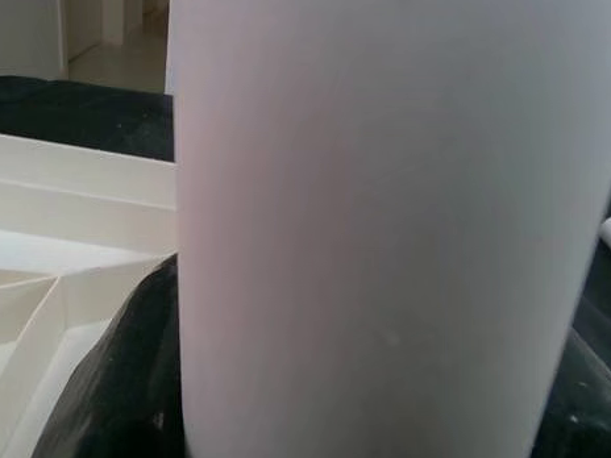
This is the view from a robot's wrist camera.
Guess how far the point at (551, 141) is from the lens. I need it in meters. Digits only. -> 0.053
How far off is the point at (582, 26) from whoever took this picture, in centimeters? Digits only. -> 4.9
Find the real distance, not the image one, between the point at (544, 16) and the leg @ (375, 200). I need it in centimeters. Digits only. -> 2.2
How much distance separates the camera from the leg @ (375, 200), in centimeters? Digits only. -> 5.3
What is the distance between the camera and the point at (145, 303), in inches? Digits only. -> 2.8
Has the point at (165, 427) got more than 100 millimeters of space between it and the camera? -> nope
